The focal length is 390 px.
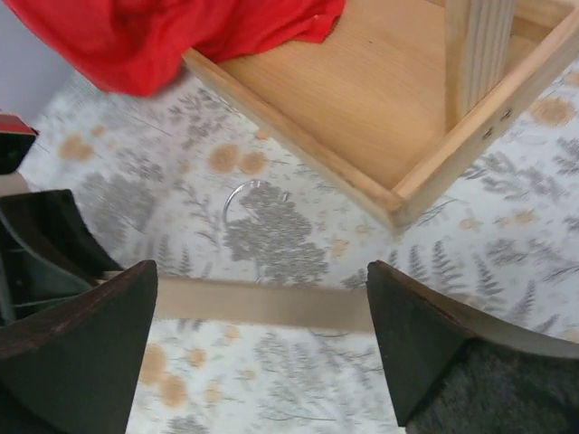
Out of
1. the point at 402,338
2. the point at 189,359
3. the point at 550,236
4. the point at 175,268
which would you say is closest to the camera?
the point at 402,338

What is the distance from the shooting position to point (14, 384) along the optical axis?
6.0 cm

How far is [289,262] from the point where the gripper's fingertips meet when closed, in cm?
23.2

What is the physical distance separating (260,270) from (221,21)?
1.038 feet

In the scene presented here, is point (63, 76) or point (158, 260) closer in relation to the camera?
point (158, 260)

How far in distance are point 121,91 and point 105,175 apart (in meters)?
0.114

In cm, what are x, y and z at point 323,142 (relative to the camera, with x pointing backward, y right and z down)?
(-41.2, 3.5, -7.7)

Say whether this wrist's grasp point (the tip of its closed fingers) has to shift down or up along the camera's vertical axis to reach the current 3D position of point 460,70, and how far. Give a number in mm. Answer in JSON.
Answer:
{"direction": "up", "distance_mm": 118}

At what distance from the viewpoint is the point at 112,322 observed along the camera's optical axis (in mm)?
99

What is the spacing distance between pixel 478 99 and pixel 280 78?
0.229 m

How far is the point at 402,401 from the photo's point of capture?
112mm

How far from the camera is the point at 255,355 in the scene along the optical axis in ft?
1.169

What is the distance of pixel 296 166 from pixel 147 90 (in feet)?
0.799

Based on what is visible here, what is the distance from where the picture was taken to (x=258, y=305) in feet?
0.858

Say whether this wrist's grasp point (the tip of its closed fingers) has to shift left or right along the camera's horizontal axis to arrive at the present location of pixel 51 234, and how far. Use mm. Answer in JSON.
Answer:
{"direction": "left", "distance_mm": 177}

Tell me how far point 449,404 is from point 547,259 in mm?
279

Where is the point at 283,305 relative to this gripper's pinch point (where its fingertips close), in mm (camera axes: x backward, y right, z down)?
(-111, 6, 39)

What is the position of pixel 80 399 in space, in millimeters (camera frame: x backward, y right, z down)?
(-82, -46, 40)

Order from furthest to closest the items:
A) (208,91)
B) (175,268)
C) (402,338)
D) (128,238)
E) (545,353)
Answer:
(208,91) > (128,238) > (175,268) > (402,338) > (545,353)

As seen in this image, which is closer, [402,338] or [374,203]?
[402,338]

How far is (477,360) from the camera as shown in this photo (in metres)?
0.072

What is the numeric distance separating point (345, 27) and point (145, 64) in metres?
0.256

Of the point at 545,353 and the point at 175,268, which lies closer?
the point at 545,353

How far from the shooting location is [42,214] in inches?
11.42

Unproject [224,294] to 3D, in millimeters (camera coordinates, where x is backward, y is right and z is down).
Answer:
(-264, -44, 53)

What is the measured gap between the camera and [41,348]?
0.221ft

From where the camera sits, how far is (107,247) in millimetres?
467
